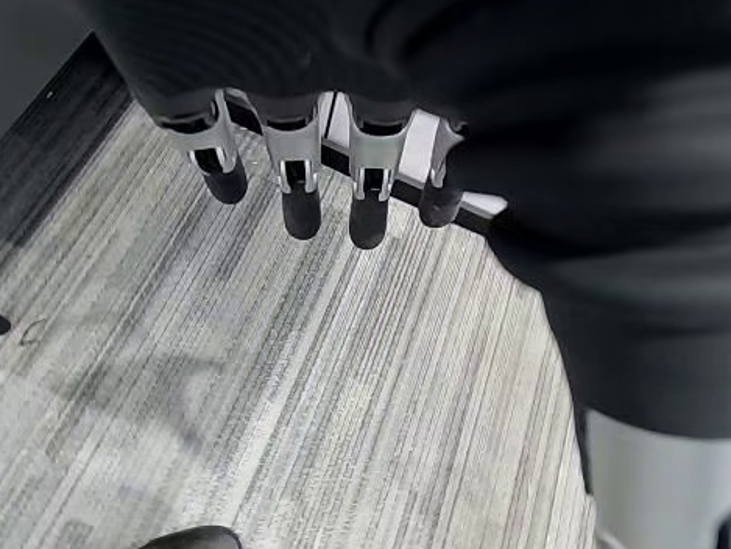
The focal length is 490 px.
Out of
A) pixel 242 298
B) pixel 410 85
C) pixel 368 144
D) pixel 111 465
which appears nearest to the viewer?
pixel 410 85

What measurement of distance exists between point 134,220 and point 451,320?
1.406ft

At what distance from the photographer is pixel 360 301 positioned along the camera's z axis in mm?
649

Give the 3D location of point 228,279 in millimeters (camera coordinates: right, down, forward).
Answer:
(-172, 7, 606)

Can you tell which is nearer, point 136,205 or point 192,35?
point 192,35

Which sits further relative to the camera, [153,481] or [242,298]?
[242,298]

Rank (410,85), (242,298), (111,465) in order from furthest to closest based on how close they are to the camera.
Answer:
(242,298)
(111,465)
(410,85)

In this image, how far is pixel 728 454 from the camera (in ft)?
0.213

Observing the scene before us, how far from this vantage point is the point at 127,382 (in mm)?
530

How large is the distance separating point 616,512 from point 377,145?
106 mm

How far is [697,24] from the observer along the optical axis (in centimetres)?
4.5

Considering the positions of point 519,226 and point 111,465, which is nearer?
point 519,226

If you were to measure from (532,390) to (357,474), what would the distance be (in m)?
0.272

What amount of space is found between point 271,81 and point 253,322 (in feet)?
1.762

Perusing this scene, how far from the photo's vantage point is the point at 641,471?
0.238 feet

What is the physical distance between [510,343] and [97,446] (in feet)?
1.732

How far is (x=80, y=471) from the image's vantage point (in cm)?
48.8

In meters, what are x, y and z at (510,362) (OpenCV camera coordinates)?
(0.201, 0.123, 0.676)

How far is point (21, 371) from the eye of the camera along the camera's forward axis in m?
0.505

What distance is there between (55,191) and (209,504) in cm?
40.9

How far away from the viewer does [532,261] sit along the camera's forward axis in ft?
0.226

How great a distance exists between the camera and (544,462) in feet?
2.097

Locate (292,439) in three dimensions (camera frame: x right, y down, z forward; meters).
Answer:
(-0.086, 0.194, 0.560)
